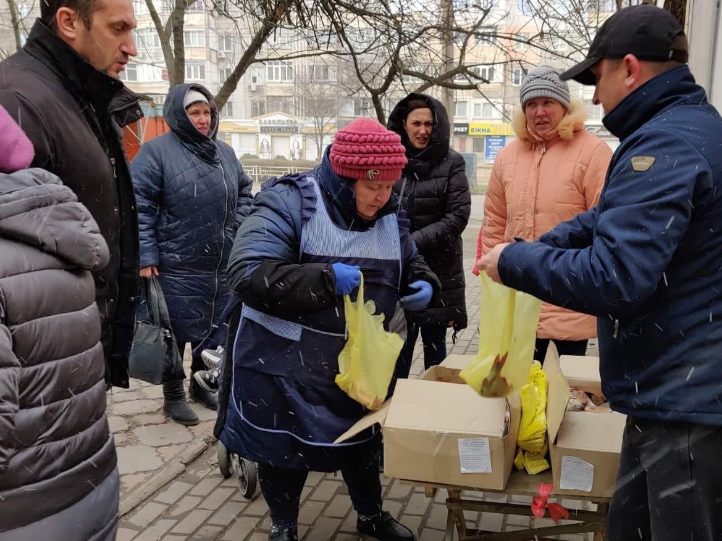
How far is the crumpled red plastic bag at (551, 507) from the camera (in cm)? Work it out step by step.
Endpoints: (552, 485), (552, 520)
True size ≈ 12.2 cm
Size in the image = 520 − 485 = 35 px
Focal length ≈ 710 px
Distance from the camera = focal length × true size / size in the image = 710 × 12.2 / 35 = 247.5 cm
